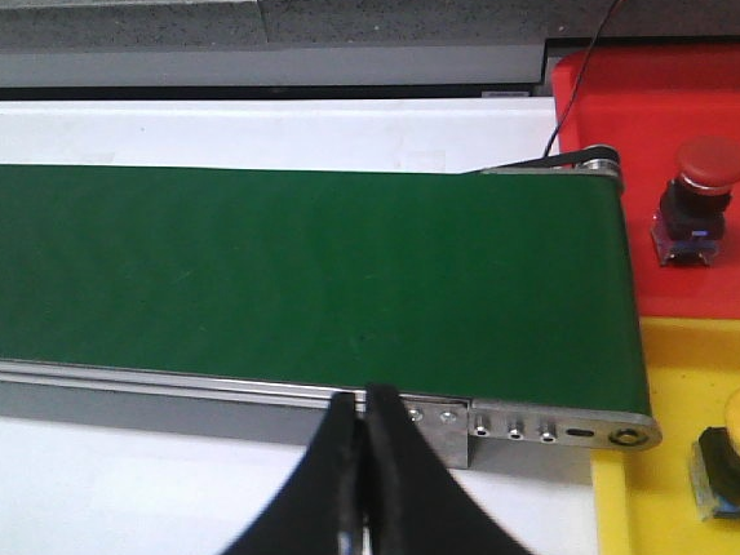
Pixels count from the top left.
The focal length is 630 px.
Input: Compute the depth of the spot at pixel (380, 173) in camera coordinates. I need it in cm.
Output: approx. 38.5 cm
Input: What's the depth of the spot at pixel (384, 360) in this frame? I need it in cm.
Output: approx. 30.4 cm
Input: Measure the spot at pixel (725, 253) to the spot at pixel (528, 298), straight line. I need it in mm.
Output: approx. 172 mm
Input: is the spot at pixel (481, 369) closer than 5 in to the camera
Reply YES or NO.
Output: NO
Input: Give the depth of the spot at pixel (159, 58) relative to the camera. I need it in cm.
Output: approx. 55.2 cm
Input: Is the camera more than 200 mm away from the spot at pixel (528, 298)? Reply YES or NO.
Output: YES
